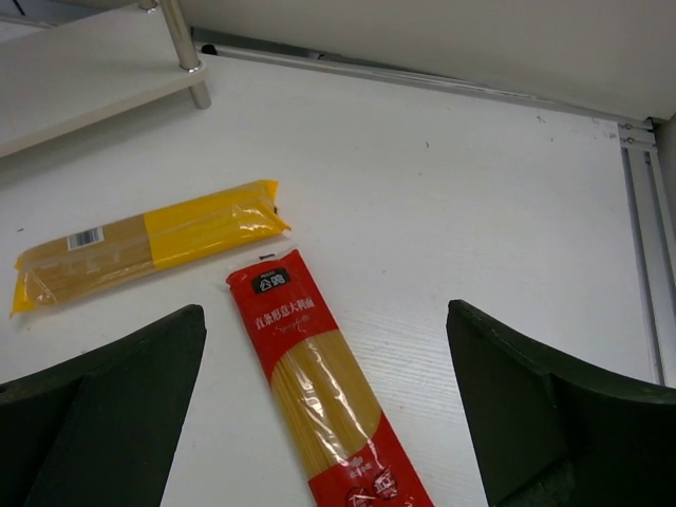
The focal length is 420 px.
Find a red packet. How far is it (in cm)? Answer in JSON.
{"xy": [317, 401], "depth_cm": 37.1}
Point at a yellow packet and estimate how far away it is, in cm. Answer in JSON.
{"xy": [148, 243], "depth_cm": 45.2}
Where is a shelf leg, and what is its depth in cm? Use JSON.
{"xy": [185, 49], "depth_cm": 52.1}
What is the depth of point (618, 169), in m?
0.54
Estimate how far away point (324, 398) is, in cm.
37.3
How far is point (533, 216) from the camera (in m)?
0.51
